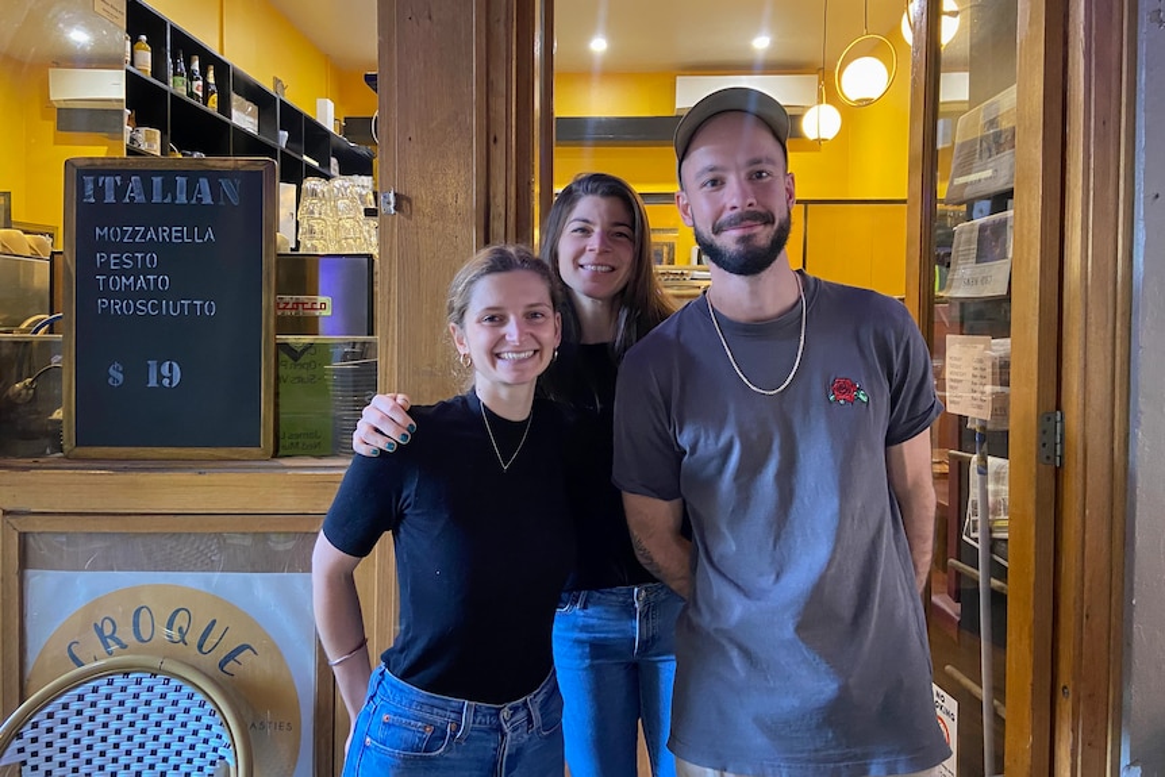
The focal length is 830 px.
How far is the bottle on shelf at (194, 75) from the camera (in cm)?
360.0
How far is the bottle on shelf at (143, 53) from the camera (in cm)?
318.4
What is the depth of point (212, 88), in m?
3.730
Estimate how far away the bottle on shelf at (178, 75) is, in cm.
346.4
